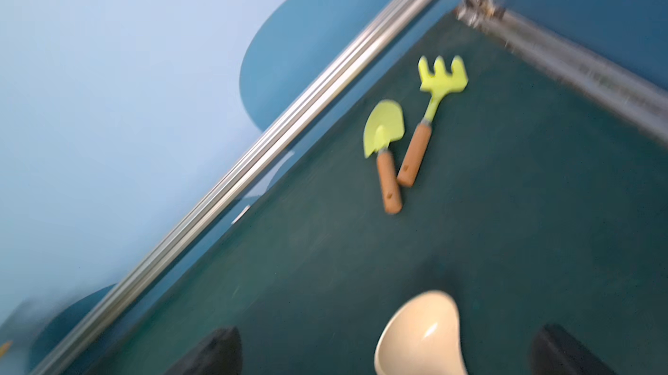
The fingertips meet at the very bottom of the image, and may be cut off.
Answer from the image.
**Left or right: which way must the jaws travel to line up with the handle at (424, 129)? Tell me briefly.**
right

**lateral offset of the spoon from the gripper fingers? Tell me briefly.**
Best guess: 35 millimeters right.

